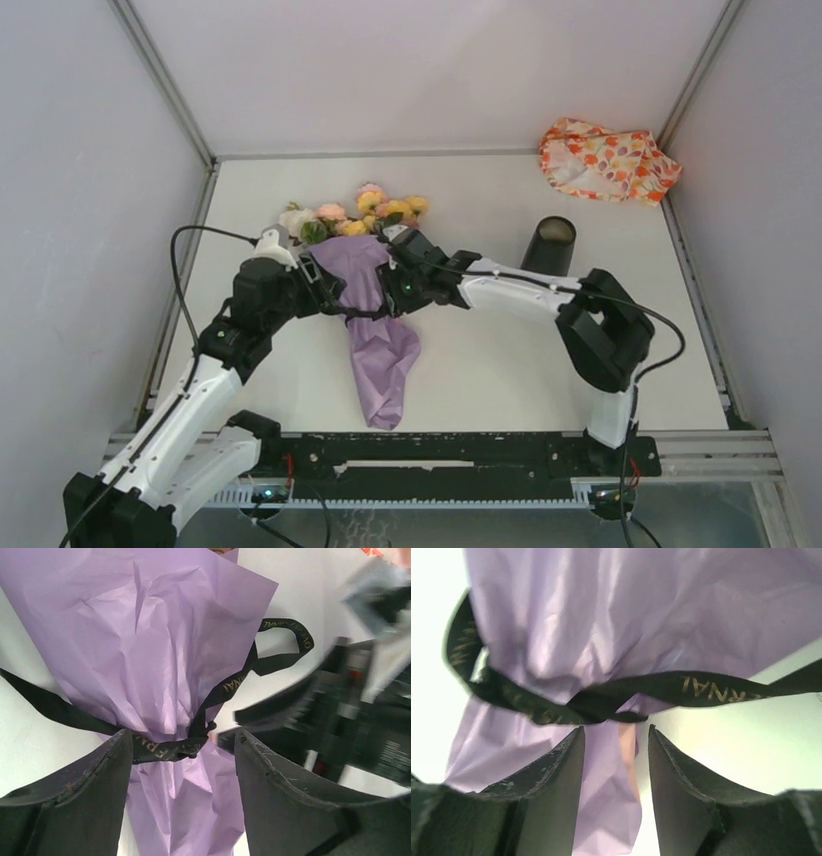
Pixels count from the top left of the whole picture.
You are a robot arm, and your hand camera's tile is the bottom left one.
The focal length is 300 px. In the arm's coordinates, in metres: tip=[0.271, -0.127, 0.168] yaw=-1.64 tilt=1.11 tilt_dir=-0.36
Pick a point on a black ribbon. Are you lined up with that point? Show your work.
Black ribbon: pixel (162, 749)
Spot straight below the gripper: (102, 739)
Error right in the picture ≈ 0.028 m
Error up in the picture ≈ -0.008 m
Picture right, in the arm's axes = (cos(yaw), sin(yaw)) = (cos(-1.64), sin(-1.64)) = (-0.069, -0.998)
Picture up, in the arm's axes = (-sin(yaw), cos(yaw)) = (0.998, -0.069)
Move = error right × picture right + error up × picture up = 0.028 × (-0.069, -0.998) + (-0.008) × (0.998, -0.069) = (-0.010, -0.027) m
Target = tip + move = (0.271, -0.127) + (-0.010, -0.027) = (0.261, -0.154) m
Length of the move = √((-0.010)² + (-0.027)²) = 0.029 m
Lined up (within 0.02 m)? 0.029 ≥ 0.02, so no
